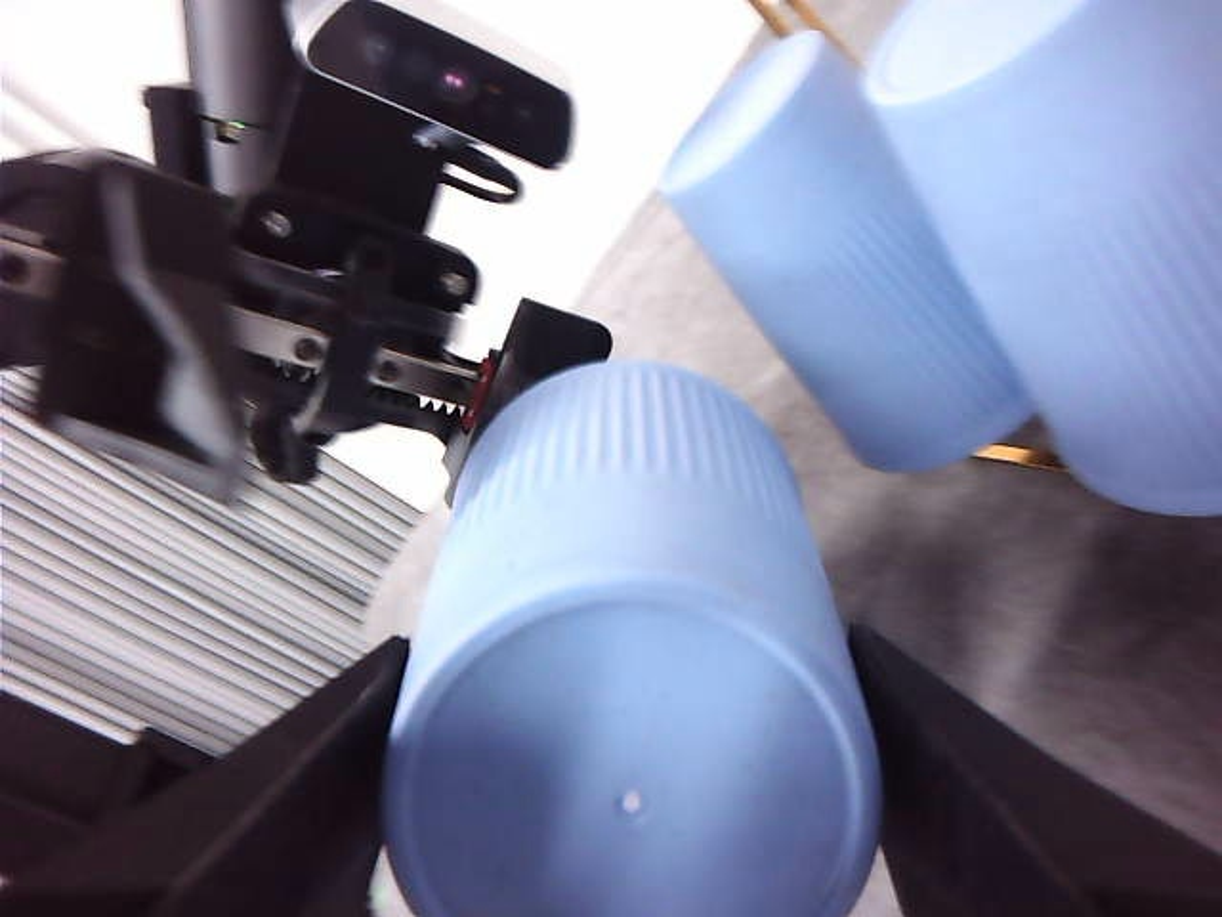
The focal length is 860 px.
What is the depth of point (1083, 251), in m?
0.15
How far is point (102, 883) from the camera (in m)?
0.07
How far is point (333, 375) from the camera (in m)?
0.21
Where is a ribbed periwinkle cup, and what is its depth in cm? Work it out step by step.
Location: (631, 734)
Edge pixels: (415, 639), (844, 639)
Span in the image = 844 − 415 = 429 px
Actual span ≈ 4.9 cm
Depth = focal length × actual span / span in the image = 860 × 4.9 / 429 = 9.8 cm
